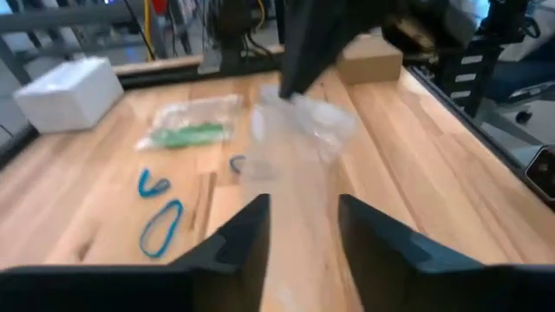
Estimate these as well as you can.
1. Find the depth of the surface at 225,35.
The surface at 225,35 appears at a camera distance of 58 centimetres.
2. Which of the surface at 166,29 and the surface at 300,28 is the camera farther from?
Comparing the surface at 300,28 and the surface at 166,29, the more distant object is the surface at 166,29.
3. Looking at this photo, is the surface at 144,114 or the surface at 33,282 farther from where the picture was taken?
Measured from the camera, the farther of the surface at 144,114 and the surface at 33,282 is the surface at 144,114.
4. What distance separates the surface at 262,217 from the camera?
The range from the camera to the surface at 262,217 is 8 centimetres.
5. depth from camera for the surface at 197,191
The surface at 197,191 lies at roughly 37 centimetres from the camera.
